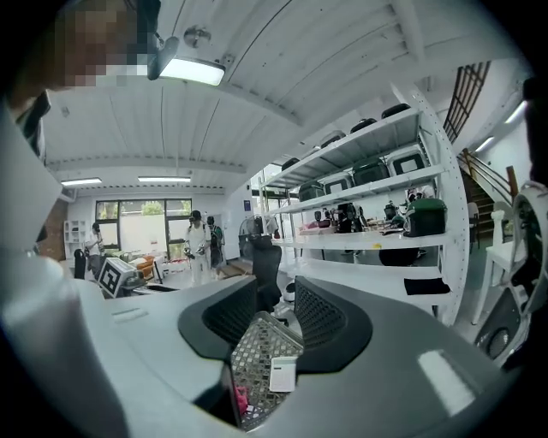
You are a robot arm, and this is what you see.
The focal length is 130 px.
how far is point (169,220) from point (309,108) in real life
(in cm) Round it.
491 centimeters.
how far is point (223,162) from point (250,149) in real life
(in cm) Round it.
80 centimeters.
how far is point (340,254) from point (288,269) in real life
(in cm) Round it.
207 centimeters.
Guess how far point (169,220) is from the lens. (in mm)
3659 millimeters.
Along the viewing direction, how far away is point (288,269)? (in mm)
1605 millimeters.
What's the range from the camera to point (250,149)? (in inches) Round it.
100 inches.
